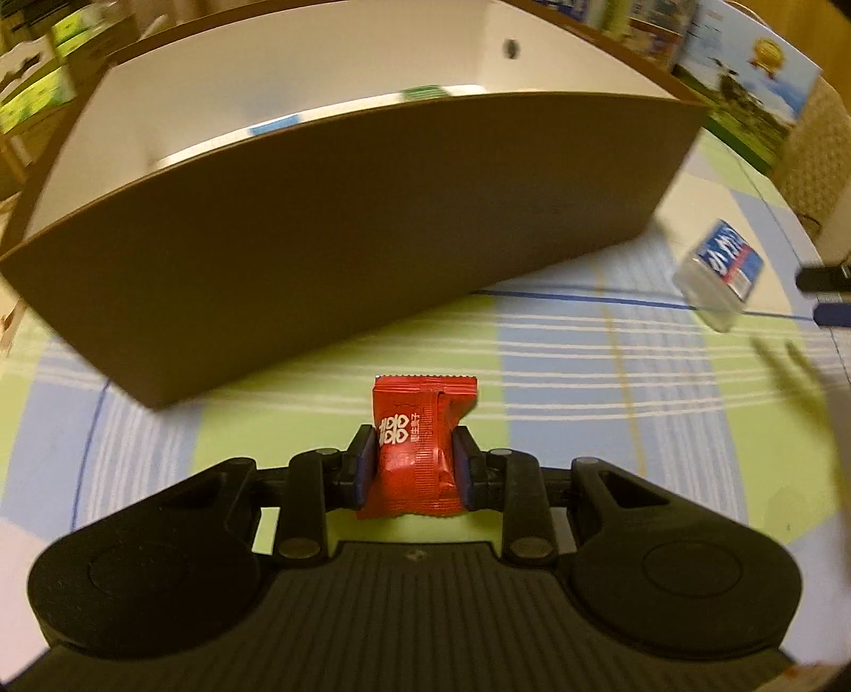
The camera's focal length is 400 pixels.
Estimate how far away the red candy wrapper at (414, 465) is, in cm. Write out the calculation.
True size ≈ 5.6 cm
Opposite edges: (409, 513), (426, 376)
Size in the image = sqrt((426 - 409)^2 + (513 - 376)^2) = 138 px
Depth = focal length * true size / size in the image = 400 * 5.6 / 138 = 16.2 cm
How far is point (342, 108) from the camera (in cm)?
31.7
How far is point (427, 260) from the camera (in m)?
0.173
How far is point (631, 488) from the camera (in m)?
0.079
